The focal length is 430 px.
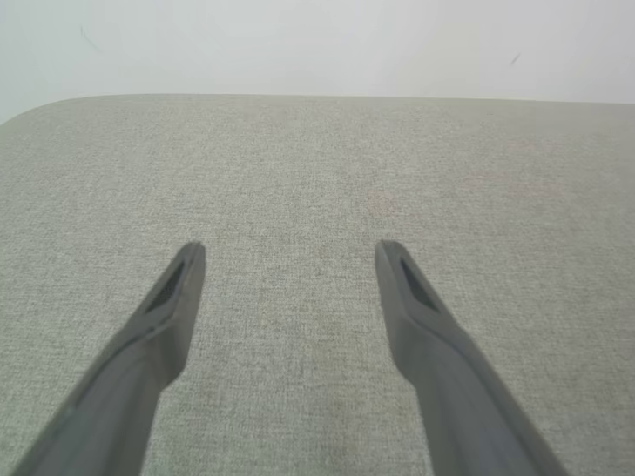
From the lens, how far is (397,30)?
569 mm

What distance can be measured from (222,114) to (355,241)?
0.691 feet

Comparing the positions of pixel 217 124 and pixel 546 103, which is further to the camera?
pixel 546 103

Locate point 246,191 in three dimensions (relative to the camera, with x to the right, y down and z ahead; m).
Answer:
(-0.046, -0.030, 0.270)

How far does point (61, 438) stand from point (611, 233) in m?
0.28

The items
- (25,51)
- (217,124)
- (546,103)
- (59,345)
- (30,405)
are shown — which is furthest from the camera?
(25,51)

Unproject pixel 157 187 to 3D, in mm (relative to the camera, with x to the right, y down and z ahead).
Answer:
(-106, -34, 273)

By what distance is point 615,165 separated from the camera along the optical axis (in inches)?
12.29

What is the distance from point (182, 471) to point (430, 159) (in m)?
0.25

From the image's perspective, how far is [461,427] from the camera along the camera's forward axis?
65mm

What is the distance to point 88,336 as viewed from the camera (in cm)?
18.4

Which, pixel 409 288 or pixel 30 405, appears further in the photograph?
pixel 30 405

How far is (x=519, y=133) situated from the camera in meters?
0.35

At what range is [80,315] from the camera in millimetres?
193

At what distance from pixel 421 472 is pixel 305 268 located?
105mm

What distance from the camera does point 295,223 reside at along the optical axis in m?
0.25

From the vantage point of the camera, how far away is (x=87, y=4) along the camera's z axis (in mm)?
534

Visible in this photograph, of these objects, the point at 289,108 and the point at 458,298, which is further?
the point at 289,108

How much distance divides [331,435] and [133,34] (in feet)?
1.94

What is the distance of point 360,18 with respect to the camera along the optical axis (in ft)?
1.83

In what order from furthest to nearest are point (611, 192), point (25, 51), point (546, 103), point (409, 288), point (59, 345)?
point (25, 51) → point (546, 103) → point (611, 192) → point (59, 345) → point (409, 288)

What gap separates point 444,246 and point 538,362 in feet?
0.24

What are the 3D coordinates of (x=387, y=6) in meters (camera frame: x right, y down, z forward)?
(0.090, -0.301, 0.552)
